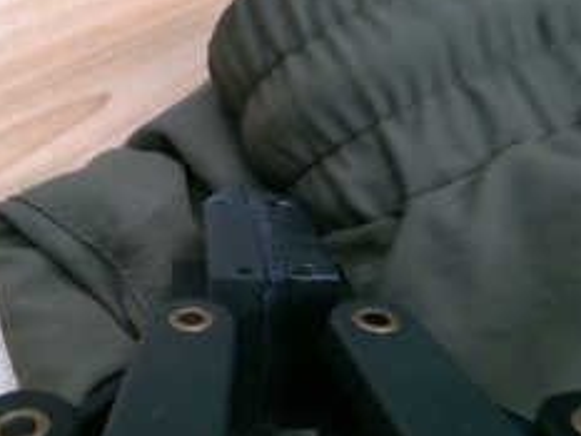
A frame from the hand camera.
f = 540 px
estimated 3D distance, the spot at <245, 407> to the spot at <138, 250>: 3 cm
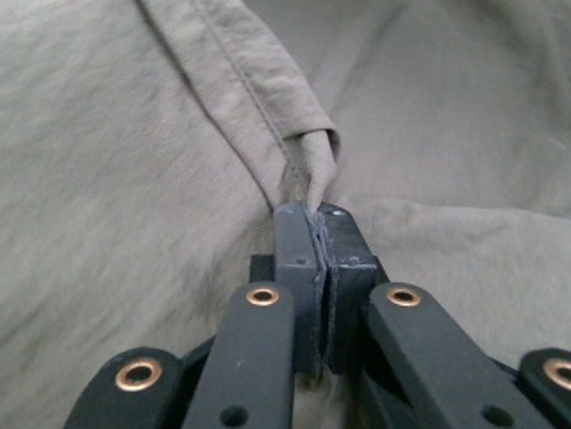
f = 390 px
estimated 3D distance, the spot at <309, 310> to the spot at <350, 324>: 1 cm
